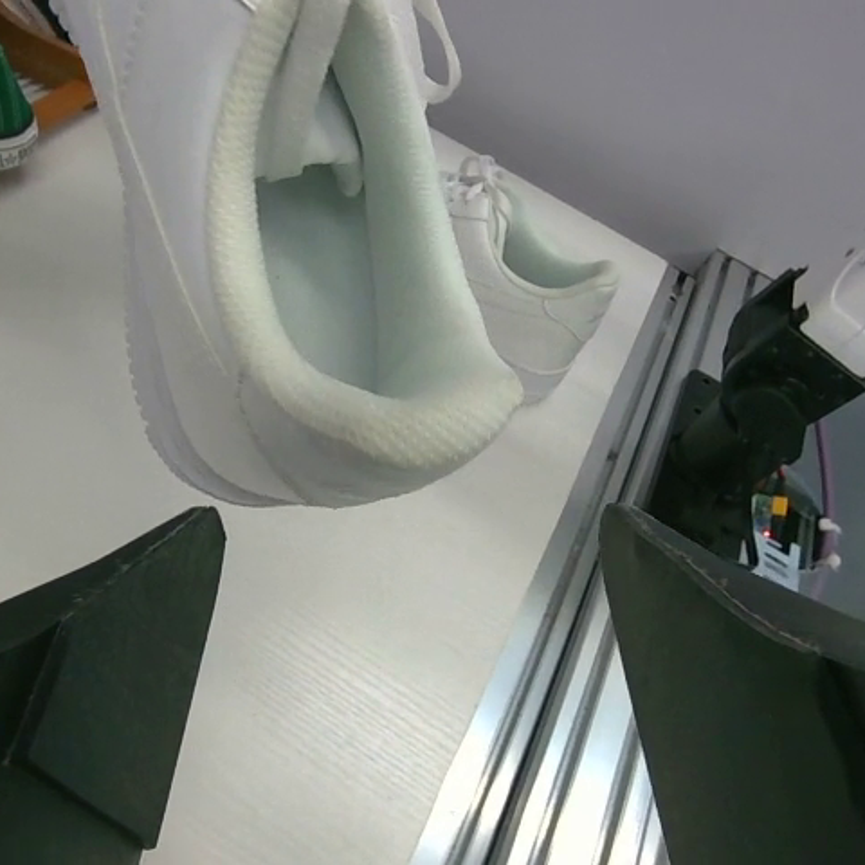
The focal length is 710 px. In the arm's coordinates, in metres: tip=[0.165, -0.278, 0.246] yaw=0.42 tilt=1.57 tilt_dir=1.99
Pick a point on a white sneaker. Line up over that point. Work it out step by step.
White sneaker: pixel (381, 359)
Going straight down, the gripper lands at: (408, 524)
Gap right in the image: about -0.009 m
Gap up in the image: about 0.038 m
Image right, in the arm's axes = (cos(yaw), sin(yaw)) = (cos(0.42), sin(0.42)) = (0.913, 0.408)
Image up, in the arm's axes = (-sin(yaw), cos(yaw)) = (-0.408, 0.913)
Move = gap right * image right + gap up * image up = -0.009 * (0.913, 0.408) + 0.038 * (-0.408, 0.913) = (-0.024, 0.031) m
New position = tip + move = (0.165, -0.278) + (-0.024, 0.031) = (0.141, -0.247) m
Distance to move = sqrt((-0.024)^2 + 0.031^2) = 0.039 m
Lined up before the move (within 0.02 m)? 0.039 >= 0.02, so no
